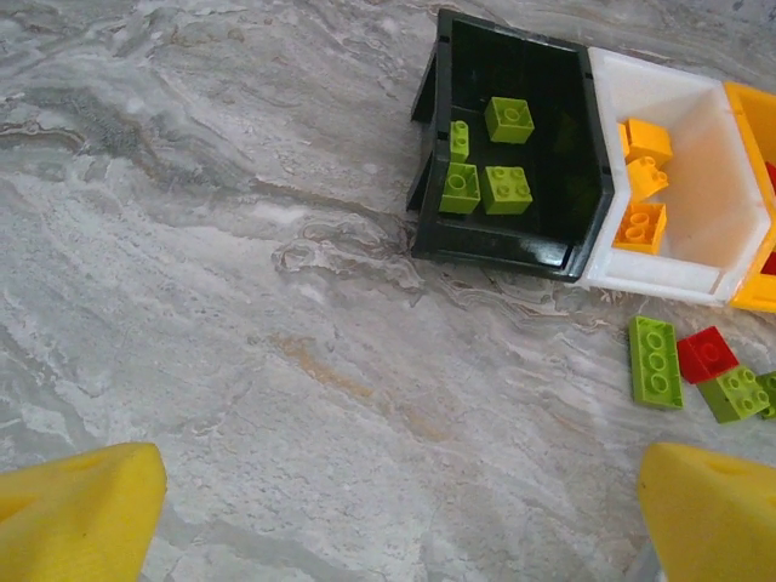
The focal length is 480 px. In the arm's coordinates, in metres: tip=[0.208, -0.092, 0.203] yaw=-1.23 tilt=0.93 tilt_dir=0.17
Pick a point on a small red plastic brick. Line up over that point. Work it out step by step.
Small red plastic brick: at (707, 357)
Spot straight below the gripper: (320, 507)
Error right in the image ≈ 0.265 m
Error up in the image ≈ 0.100 m
Image right, in the arm's axes = (cos(yaw), sin(yaw)) = (cos(-1.23), sin(-1.23)) = (0.334, -0.942)
Image up, in the arm's axes = (-sin(yaw), cos(yaw)) = (0.942, 0.334)
Move = error right × image right + error up × image up = 0.265 × (0.334, -0.942) + 0.100 × (0.942, 0.334) = (0.183, -0.216) m
New position = tip + move = (0.208, -0.092) + (0.183, -0.216) = (0.391, -0.308) m
Length of the move = √(0.183² + (-0.216)²) = 0.283 m
Already lined up (within 0.02 m)? 0.283 ≥ 0.02, so no
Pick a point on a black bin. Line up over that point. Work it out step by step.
Black bin: at (480, 61)
Spot straight below the gripper: (320, 507)
Error right in the image ≈ 0.095 m
Error up in the image ≈ 0.316 m
Image right, in the arm's axes = (cos(yaw), sin(yaw)) = (cos(-1.23), sin(-1.23)) = (0.334, -0.942)
Image up, in the arm's axes = (-sin(yaw), cos(yaw)) = (0.942, 0.334)
Move = error right × image right + error up × image up = 0.095 × (0.334, -0.942) + 0.316 × (0.942, 0.334) = (0.329, 0.016) m
New position = tip + move = (0.208, -0.092) + (0.329, 0.016) = (0.537, -0.076) m
Length of the move = √(0.329² + 0.016²) = 0.329 m
Already lined up (within 0.02 m)? 0.329 ≥ 0.02, so no
